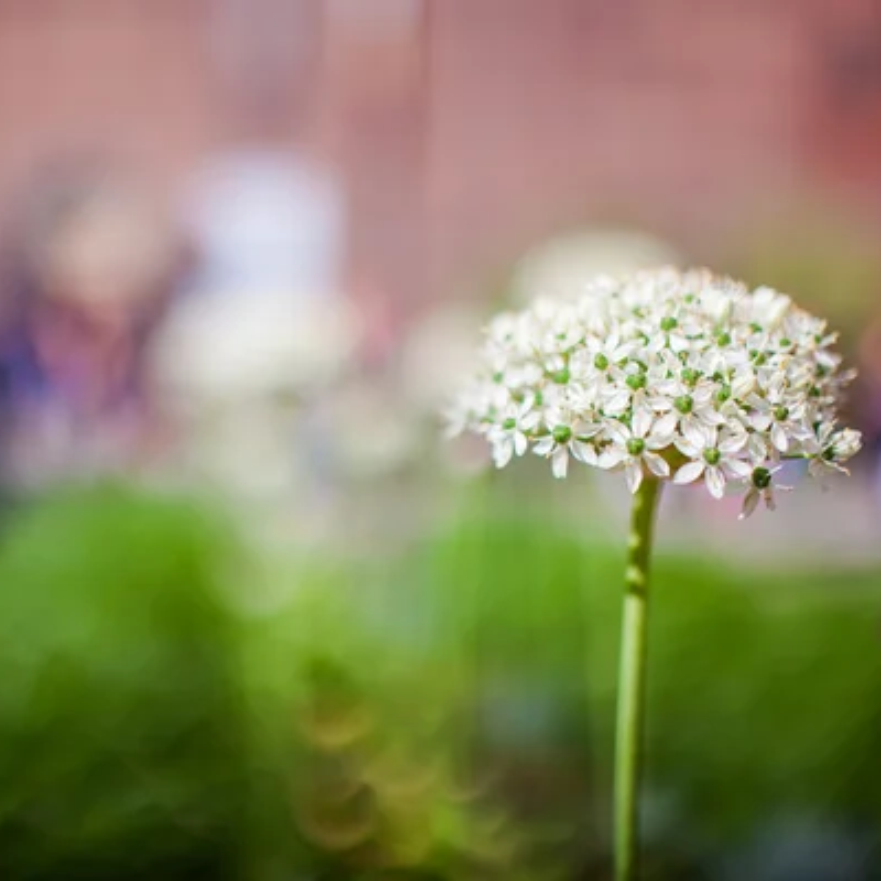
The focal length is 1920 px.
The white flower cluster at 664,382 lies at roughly 37.3 centimeters from the camera.
